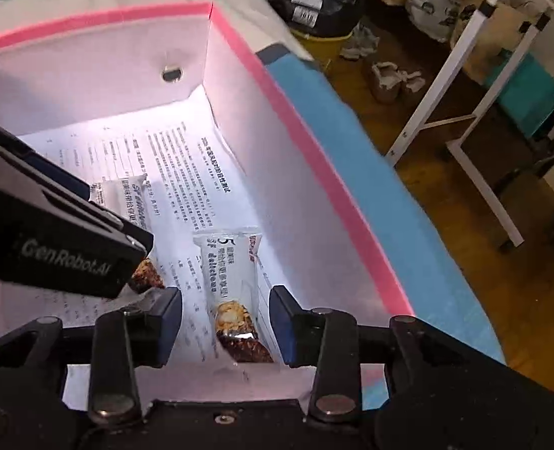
(1) depth from camera for point (262, 81)
(in cm)
Solution: 22.8 centimeters
(2) how far away is point (430, 34) from the camera in this shot
(in cm)
Solution: 117.1 centimeters
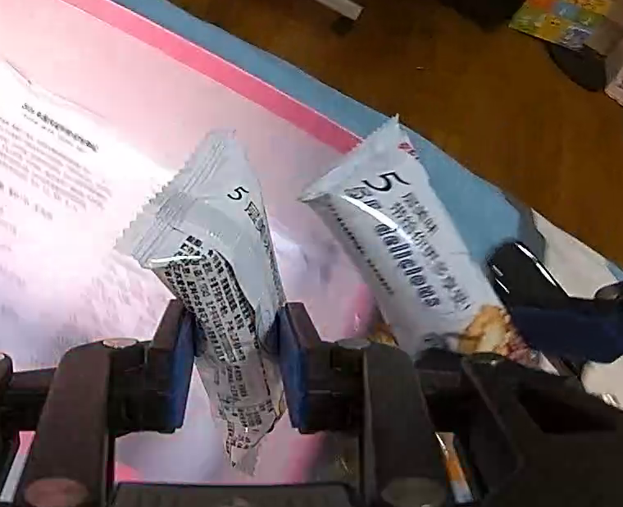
(3) depth from camera for point (135, 309)
(in cm)
Solution: 34.1 centimeters
(4) how far away is point (569, 140) from the camera in this shot
(in cm)
Solution: 143.2 centimeters
